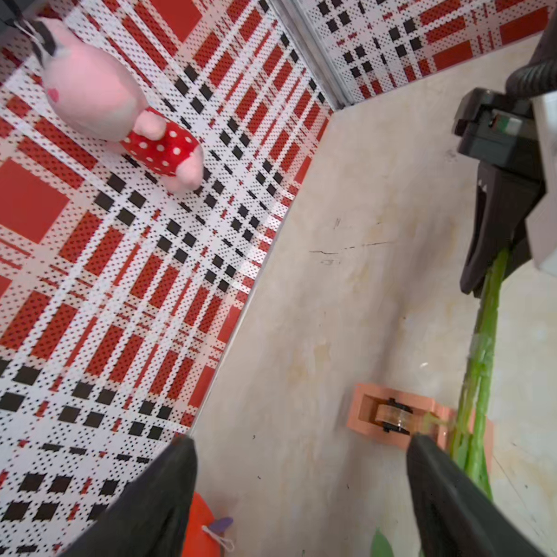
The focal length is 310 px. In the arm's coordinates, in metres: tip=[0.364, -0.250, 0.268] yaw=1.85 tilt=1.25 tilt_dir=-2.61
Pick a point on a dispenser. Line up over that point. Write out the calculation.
Dispenser: at (393, 419)
Going straight down, the gripper lands at: (492, 512)
Gap right in the image ≈ -0.044 m
Gap up in the image ≈ 0.061 m
Image right, in the arm's axes = (cos(yaw), sin(yaw)) = (cos(1.85), sin(1.85)) = (-0.276, 0.961)
Image up, in the arm's axes = (-sin(yaw), cos(yaw)) = (-0.961, -0.276)
Move = gap right × image right + gap up × image up = -0.044 × (-0.276, 0.961) + 0.061 × (-0.961, -0.276) = (-0.046, -0.059) m
Goal = tip + move = (0.364, -0.250) + (-0.046, -0.059) = (0.318, -0.309) m
Distance to move = √((-0.046)² + (-0.059)²) = 0.075 m
Lined up to begin with (within 0.02 m)? 0.075 ≥ 0.02, so no
